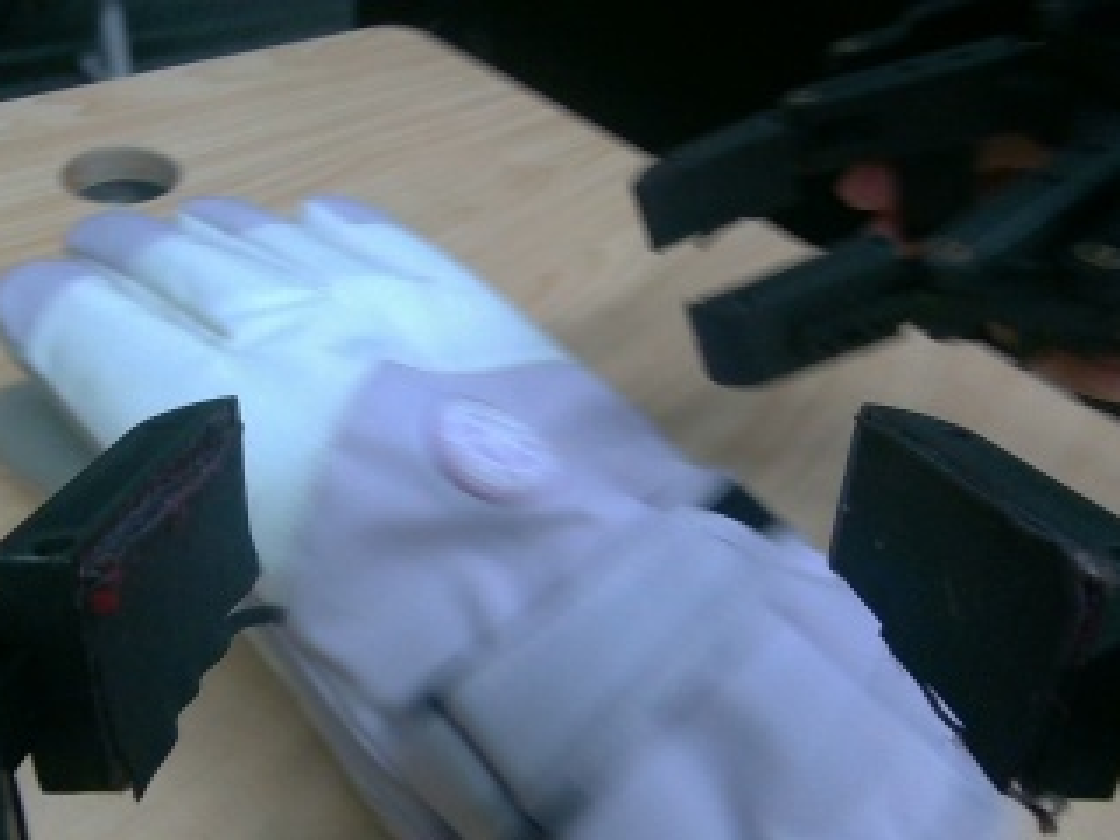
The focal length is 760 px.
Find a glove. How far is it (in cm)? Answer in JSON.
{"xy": [582, 663], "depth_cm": 13.8}
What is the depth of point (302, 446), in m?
0.157
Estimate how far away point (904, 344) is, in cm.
34.9
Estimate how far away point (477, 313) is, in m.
0.200
